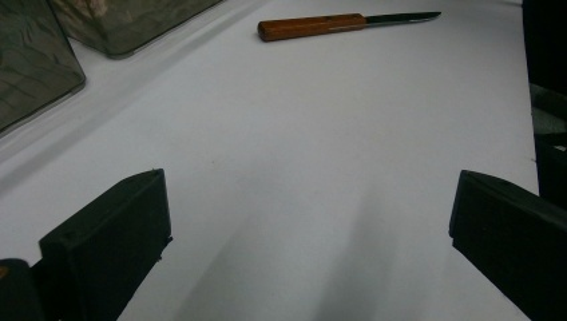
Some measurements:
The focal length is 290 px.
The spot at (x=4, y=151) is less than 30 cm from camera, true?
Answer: Yes.
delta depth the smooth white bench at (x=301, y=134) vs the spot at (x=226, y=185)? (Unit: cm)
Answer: 2.8
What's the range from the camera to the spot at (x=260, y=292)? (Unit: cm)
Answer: 11.7
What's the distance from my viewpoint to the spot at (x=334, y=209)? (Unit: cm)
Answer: 14.5
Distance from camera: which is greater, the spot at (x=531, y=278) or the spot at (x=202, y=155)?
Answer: spot at (x=202, y=155)
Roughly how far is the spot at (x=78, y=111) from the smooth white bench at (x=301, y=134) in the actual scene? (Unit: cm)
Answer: 12.8
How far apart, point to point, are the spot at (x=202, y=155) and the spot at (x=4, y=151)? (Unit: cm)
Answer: 9.5
